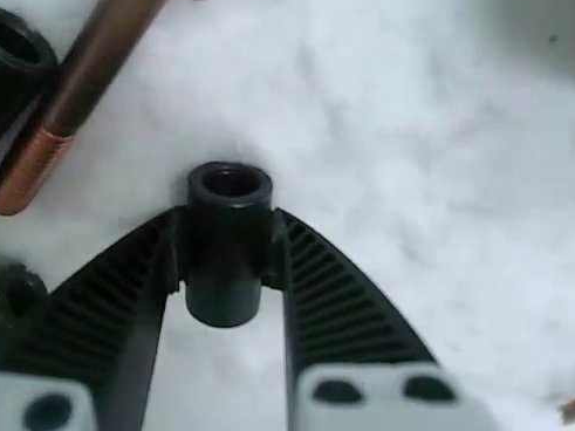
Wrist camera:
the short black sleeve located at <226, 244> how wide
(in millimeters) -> 19 mm
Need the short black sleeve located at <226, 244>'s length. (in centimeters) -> 4.1 cm
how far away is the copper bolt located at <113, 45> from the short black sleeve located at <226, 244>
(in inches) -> 1.9 in
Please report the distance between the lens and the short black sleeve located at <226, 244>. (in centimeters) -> 11.7 cm
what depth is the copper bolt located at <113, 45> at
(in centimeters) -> 10.2 cm
